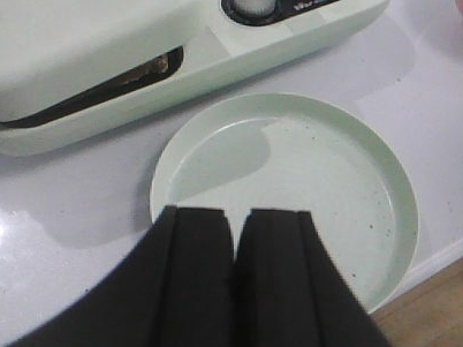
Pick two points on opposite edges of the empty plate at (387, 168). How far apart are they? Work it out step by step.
Real span ≈ 18.4 cm
Edge pixels: (174, 134), (417, 235)
Apparent span = sqrt((417 - 174)^2 + (235 - 134)^2) = 263 px
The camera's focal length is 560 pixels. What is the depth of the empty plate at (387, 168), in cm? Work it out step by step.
Depth = focal length * real span / apparent span = 560 * 18.4 / 263 = 39.2 cm
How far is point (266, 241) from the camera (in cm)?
10.2
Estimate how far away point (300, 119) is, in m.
0.452
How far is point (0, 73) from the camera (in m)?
0.336
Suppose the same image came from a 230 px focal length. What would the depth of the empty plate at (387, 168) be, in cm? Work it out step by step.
Depth = focal length * real span / apparent span = 230 * 18.4 / 263 = 16.1 cm
